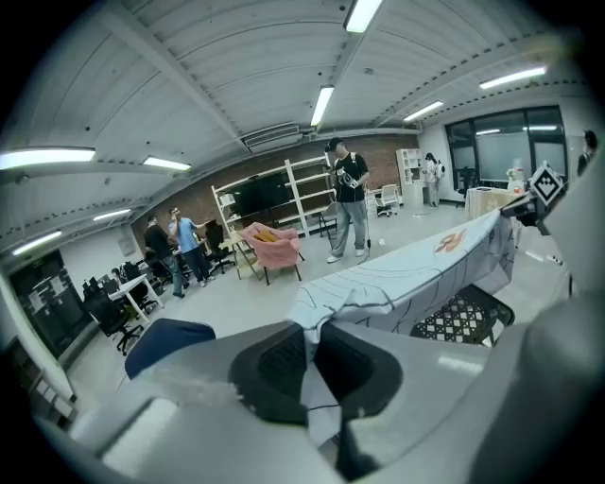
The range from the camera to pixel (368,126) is 131in.
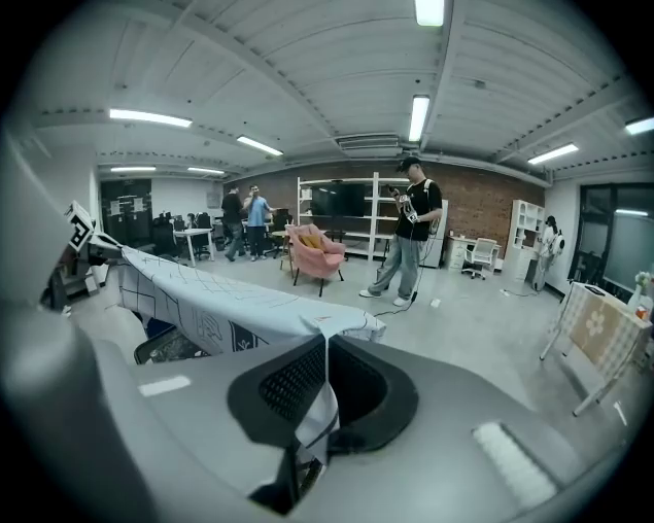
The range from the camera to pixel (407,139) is 102in.
